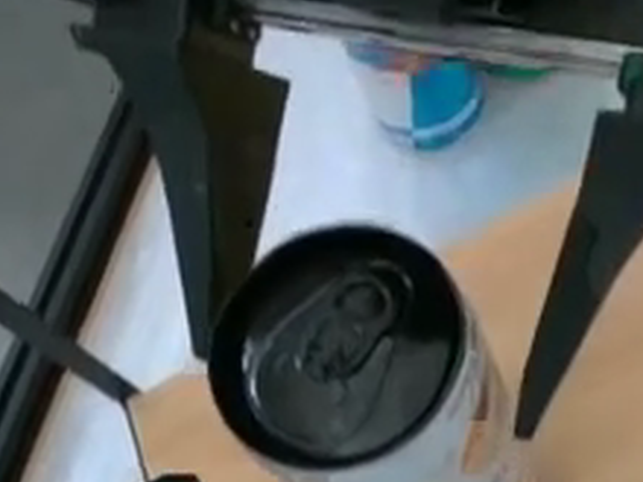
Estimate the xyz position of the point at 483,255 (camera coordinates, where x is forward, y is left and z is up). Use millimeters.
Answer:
(367, -64, -6)

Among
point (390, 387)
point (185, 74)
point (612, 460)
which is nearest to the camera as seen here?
point (390, 387)

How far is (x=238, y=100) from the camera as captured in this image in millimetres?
227

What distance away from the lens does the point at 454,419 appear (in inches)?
7.49

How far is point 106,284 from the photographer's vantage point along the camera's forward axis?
483mm

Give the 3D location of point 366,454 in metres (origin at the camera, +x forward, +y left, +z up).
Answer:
(0.183, -0.009, -0.042)

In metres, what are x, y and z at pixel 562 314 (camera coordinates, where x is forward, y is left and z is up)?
(0.197, -0.051, -0.016)

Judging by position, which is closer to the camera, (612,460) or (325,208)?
(612,460)

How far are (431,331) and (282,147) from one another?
307 millimetres

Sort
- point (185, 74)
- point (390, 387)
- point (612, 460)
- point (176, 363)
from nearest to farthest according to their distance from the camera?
1. point (390, 387)
2. point (185, 74)
3. point (612, 460)
4. point (176, 363)

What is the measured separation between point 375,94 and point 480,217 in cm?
7.2

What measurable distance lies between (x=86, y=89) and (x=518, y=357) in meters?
1.656

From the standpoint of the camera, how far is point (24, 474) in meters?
0.443

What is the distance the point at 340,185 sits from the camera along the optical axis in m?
0.465

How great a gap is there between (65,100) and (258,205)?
1.727 metres

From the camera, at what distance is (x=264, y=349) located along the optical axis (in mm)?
200

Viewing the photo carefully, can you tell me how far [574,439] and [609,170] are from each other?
0.526 feet

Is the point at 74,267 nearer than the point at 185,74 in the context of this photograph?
No

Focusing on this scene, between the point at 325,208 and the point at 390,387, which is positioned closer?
the point at 390,387

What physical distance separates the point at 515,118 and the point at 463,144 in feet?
0.091

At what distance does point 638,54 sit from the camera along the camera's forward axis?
18.8 cm

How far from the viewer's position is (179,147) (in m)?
0.220

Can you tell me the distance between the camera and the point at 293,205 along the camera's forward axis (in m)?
0.468
